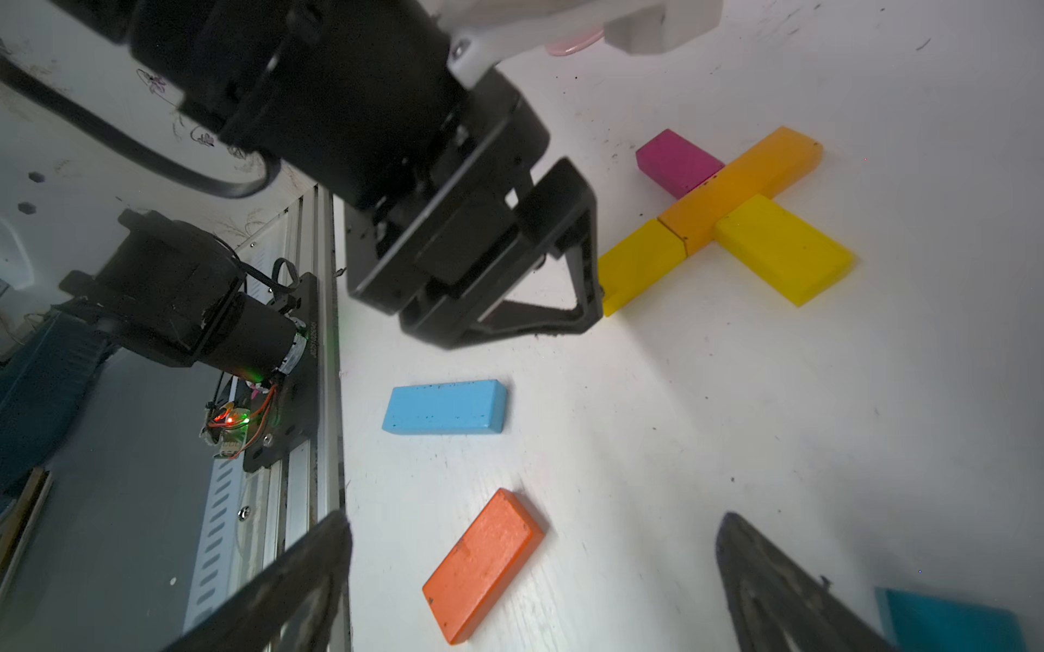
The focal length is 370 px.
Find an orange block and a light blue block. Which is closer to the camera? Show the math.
Orange block: at (486, 564), depth ≈ 17.8 cm
Light blue block: at (446, 407), depth ≈ 23.3 cm
Compare the depths: 17.8 < 23.3
Closer to the camera: orange block
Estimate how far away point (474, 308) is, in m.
0.115
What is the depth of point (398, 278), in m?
0.101
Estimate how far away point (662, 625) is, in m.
0.150
